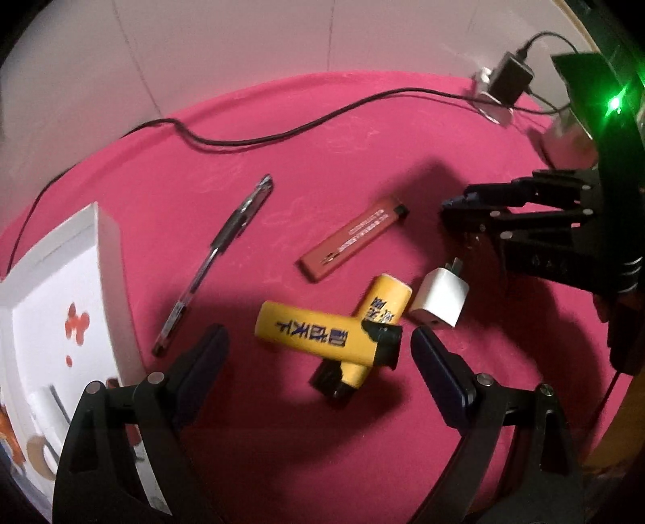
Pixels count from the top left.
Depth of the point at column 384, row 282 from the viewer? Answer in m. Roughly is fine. 0.14 meters.
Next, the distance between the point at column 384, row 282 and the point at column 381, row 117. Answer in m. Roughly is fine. 0.16 meters.
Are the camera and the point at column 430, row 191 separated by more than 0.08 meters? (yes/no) Yes.
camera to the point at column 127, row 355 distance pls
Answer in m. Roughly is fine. 0.11 meters.
